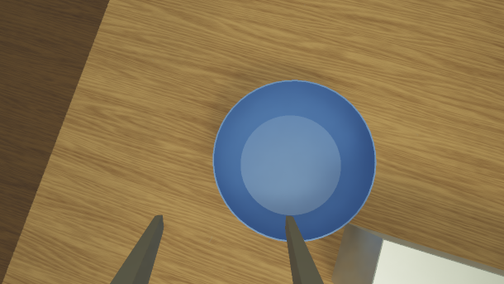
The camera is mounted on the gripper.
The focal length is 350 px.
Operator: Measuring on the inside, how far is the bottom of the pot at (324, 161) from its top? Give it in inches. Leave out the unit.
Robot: 3
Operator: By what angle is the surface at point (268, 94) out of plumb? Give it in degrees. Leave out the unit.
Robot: 7
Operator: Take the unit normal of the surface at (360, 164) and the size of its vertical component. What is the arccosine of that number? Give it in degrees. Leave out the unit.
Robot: 76
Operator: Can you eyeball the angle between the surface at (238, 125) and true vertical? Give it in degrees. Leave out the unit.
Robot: 17
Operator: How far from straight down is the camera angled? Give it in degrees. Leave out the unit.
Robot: 9
